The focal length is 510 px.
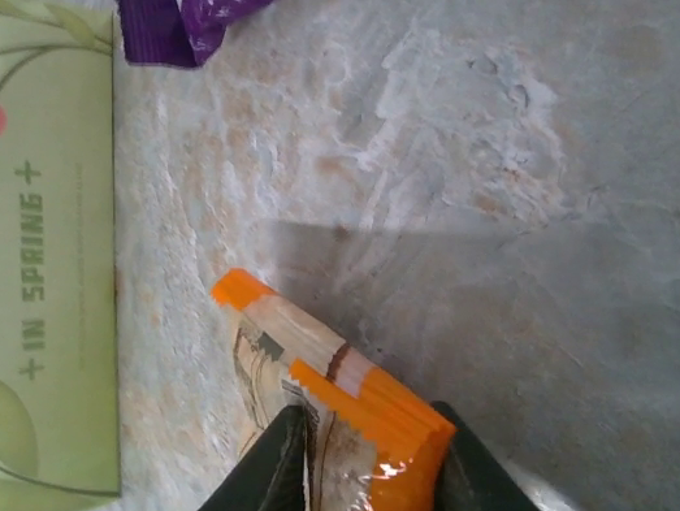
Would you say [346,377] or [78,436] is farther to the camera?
[78,436]

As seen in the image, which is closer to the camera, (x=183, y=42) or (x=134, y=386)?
(x=183, y=42)

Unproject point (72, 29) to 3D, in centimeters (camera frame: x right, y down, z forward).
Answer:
(-10.1, -8.5, 19.1)

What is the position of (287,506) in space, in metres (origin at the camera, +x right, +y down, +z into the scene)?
(-0.008, 0.036, 0.074)

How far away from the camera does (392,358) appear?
0.379 feet

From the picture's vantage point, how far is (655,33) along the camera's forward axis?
75 millimetres

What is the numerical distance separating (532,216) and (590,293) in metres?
0.017

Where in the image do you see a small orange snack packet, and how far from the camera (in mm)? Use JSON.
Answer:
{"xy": [312, 354], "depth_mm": 95}

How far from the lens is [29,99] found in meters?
0.179

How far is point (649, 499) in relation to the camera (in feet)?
0.262

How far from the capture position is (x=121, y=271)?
0.698 feet

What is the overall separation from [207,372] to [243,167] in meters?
0.070

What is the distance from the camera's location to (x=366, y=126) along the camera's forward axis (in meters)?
0.117

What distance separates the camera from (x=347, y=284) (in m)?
0.124

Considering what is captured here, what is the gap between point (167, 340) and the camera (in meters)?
0.189

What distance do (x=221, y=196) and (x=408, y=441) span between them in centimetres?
10.7

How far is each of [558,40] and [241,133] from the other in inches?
3.69

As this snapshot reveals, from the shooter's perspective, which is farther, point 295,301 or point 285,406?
point 295,301
